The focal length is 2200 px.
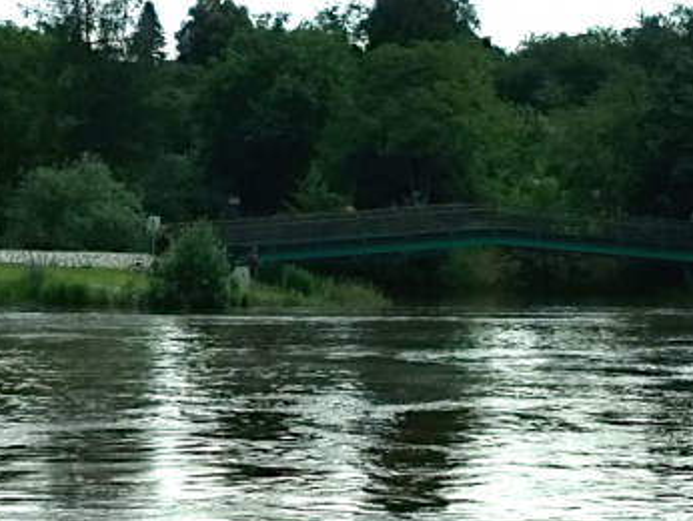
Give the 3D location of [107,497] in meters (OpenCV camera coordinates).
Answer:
(-2.67, 2.65, 24.47)

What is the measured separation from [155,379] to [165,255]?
3701cm

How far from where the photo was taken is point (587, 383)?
42857mm

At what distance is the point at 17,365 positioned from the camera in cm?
4597

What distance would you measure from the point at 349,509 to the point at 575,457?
20.3 ft

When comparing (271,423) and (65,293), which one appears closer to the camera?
(271,423)

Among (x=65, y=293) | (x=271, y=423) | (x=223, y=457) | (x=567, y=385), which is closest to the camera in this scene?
(x=223, y=457)

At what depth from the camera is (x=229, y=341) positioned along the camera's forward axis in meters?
56.3

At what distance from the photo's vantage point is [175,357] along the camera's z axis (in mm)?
49398

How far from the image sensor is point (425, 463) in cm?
2836

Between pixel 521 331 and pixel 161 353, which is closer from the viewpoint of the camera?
pixel 161 353

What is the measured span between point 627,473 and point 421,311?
52.2 metres

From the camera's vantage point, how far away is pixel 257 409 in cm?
3633

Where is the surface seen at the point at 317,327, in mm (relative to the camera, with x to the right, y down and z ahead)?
(-865, 1998, 65465)

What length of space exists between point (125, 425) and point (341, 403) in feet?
18.1

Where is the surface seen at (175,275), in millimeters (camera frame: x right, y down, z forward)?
(-6071, 532, 77915)

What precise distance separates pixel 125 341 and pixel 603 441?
26.1 meters

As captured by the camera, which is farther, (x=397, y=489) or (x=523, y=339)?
(x=523, y=339)

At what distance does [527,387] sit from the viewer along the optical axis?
41.6 metres

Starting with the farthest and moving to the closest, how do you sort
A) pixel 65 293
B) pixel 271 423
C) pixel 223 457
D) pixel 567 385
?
pixel 65 293 > pixel 567 385 > pixel 271 423 > pixel 223 457

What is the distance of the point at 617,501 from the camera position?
24.4 meters

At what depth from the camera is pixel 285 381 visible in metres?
42.6

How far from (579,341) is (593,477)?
32111 mm
